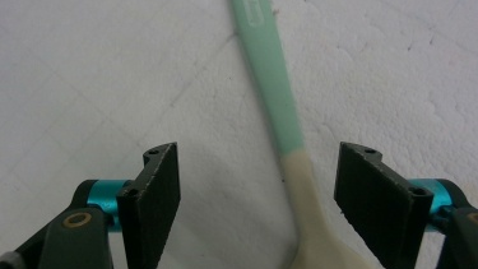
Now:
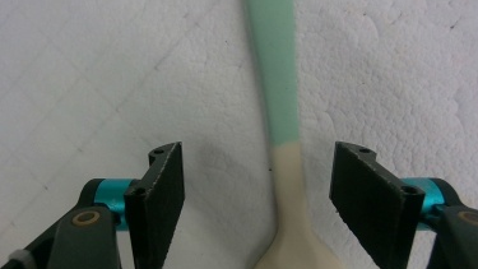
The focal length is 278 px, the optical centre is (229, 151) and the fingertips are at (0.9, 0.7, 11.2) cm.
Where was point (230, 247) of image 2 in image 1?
[255, 266]
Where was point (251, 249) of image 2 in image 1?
[277, 262]
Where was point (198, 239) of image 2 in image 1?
[222, 261]
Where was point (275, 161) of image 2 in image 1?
[286, 170]
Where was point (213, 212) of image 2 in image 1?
[233, 229]
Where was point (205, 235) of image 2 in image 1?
[228, 255]
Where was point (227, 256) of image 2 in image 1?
out of view
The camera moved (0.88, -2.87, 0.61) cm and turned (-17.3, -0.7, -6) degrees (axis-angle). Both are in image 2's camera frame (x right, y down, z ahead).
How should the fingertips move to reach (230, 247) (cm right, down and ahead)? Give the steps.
Same point in image 1: (255, 266)
Lens distortion: small
With the camera's turn undone = (255, 266) rotated by (17.3, 0.7, 6) degrees = (249, 178)
Shift in y = 178 - 247 = -69 px
Pixels from centre = 178 - 151 = 27 px
Depth = (focal length · move down - pixels from centre · move ahead) / shift = (278 · (-2.87) - 27 · 0.61) / (-69) = (-797.86 - 16.47) / (-69) = -814.33 / (-69) = 11.8 cm
Right of the camera = (x - centre x) · depth / focal length = (230 - 229) · 11.8 / 278 = 0.0 cm
Down from the camera = (y - centre y) · depth / focal length = (247 - 151) · 11.8 / 278 = 4.1 cm
Offset = (right, down, depth) - fingertips = (0.0, 4.1, 11.8) - (0.9, 0.7, 11.2) = (-0.9, 3.4, 0.6) cm
If I closed now, would that point be between the fingertips? no
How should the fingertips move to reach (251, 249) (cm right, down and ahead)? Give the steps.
Same point in image 1: (277, 262)
Lens distortion: small
With the camera's turn undone = (277, 262) rotated by (17.3, 0.7, 6) degrees = (270, 177)
Shift in y = 177 - 249 = -72 px
Pixels from centre = 177 - 151 = 26 px
Depth = (focal length · move down - pixels from centre · move ahead) / shift = (278 · (-2.87) - 26 · 0.61) / (-72) = (-797.86 - 15.86) / (-72) = -813.72 / (-72) = 11.3 cm
Right of the camera = (x - centre x) · depth / focal length = (251 - 229) · 11.3 / 278 = 0.9 cm
Down from the camera = (y - centre y) · depth / focal length = (249 - 151) · 11.3 / 278 = 4.0 cm
Offset = (right, down, depth) - fingertips = (0.9, 4.0, 11.3) - (0.9, 0.7, 11.2) = (0.0, 3.3, 0.1) cm
If I closed now, would that point be between the fingertips? no
